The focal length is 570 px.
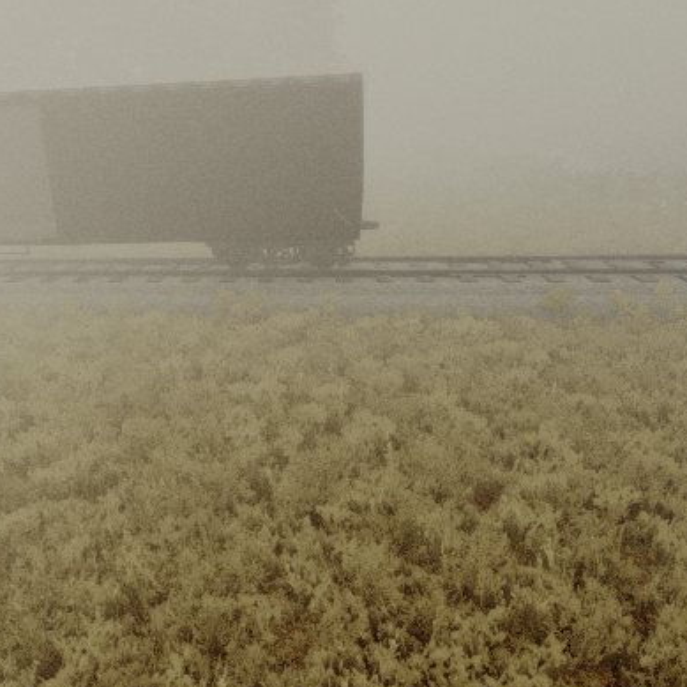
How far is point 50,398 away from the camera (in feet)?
28.9

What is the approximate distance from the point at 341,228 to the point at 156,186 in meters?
4.78

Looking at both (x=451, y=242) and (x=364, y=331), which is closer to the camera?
(x=364, y=331)

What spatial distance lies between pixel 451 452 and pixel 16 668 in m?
5.50

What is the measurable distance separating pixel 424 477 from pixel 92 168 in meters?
11.3

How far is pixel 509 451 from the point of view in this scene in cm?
812

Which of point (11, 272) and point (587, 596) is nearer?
point (587, 596)

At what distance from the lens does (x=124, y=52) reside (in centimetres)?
3024

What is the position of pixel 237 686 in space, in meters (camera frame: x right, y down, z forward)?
(-0.85, 2.65, 4.45)

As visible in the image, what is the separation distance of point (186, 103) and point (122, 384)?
293 inches

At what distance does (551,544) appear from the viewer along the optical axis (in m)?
6.41

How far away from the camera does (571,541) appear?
21.4 ft

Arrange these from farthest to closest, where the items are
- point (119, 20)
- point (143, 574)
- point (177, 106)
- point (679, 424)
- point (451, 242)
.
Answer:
point (119, 20)
point (451, 242)
point (177, 106)
point (679, 424)
point (143, 574)

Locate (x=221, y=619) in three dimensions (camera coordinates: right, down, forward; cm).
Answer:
(-113, 249, 514)

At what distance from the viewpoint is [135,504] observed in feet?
19.9

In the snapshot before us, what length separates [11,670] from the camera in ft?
14.7

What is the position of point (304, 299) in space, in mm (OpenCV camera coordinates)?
(-1014, -1114, 13865)

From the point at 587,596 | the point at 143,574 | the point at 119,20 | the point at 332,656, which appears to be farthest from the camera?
the point at 119,20

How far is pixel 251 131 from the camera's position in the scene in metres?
13.1

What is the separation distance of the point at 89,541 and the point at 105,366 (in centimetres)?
500

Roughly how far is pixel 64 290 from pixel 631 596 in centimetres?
1373

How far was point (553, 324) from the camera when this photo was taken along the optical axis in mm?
12816

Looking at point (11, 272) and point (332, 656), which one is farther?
point (11, 272)
